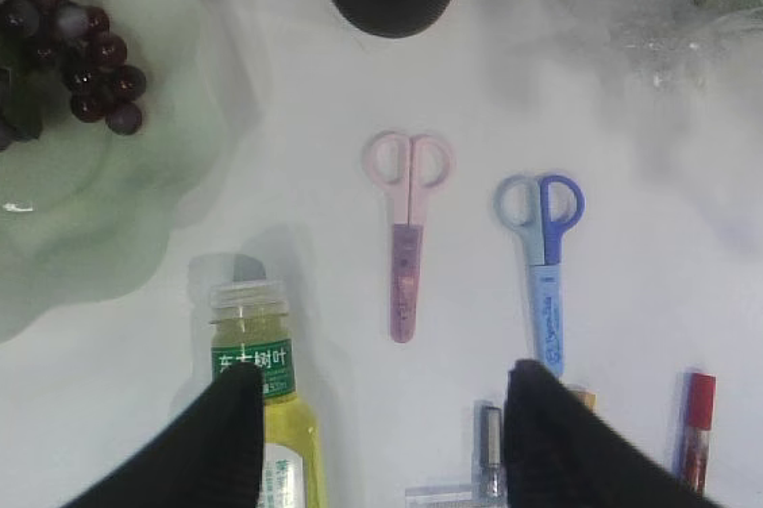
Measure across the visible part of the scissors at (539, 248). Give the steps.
Real span: about 10.8 cm
Endpoints: (539, 177), (539, 357)
Apparent span = 357 - 177 = 180 px
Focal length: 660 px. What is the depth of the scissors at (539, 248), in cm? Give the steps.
Distance = focal length * real span / apparent span = 660 * 10.8 / 180 = 39.6 cm
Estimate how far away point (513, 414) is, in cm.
11.3
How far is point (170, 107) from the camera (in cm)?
34.9
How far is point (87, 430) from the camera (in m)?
0.357
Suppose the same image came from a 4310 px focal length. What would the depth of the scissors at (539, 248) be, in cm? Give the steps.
Distance = focal length * real span / apparent span = 4310 * 10.8 / 180 = 258.6 cm
